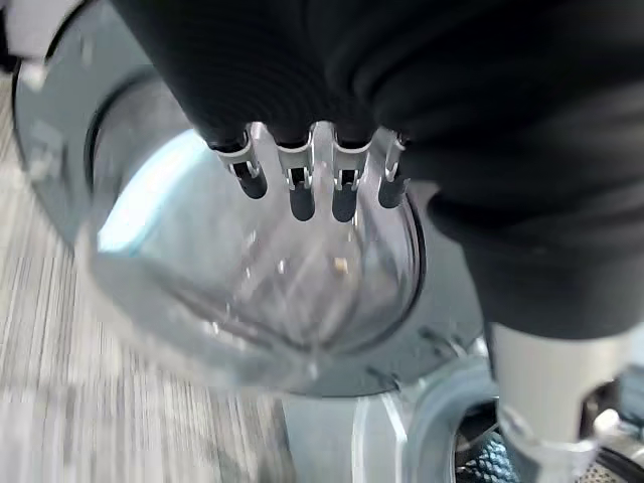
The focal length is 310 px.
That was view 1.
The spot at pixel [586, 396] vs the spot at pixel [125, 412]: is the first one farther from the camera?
No.

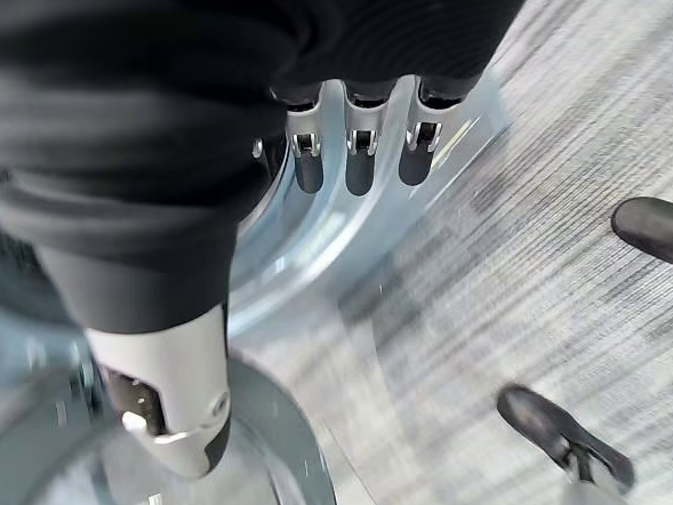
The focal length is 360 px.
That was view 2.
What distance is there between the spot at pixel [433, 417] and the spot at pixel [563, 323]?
0.26 meters.

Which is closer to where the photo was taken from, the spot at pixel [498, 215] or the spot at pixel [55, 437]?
The spot at pixel [55, 437].

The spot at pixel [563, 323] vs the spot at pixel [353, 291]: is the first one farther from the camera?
No.

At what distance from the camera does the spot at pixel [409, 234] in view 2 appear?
0.65 meters.

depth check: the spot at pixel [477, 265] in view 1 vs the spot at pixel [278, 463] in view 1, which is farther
The spot at pixel [278, 463] in view 1.

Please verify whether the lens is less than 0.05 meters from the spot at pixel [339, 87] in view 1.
No.

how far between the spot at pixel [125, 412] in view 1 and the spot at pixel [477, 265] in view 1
0.59 meters.

